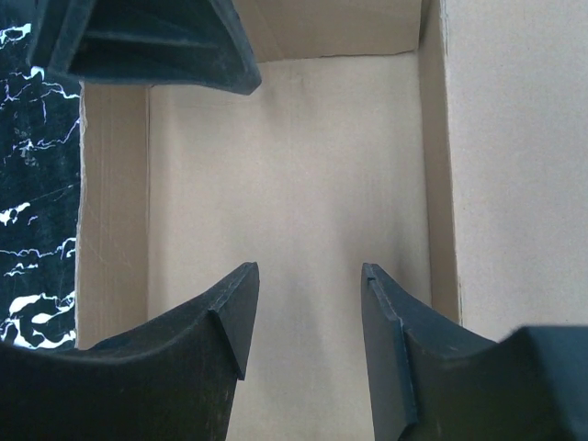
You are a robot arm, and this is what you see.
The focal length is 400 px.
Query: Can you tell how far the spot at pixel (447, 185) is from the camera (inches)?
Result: approx. 8.1 in
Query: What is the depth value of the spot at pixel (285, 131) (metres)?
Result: approx. 0.251 m
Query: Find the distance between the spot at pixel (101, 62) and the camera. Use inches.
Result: approx. 5.7 in
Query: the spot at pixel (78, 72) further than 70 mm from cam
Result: yes
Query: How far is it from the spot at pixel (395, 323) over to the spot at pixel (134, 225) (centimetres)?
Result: approx. 21.2 cm
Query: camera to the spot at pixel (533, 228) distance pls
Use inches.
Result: approx. 8.3 in
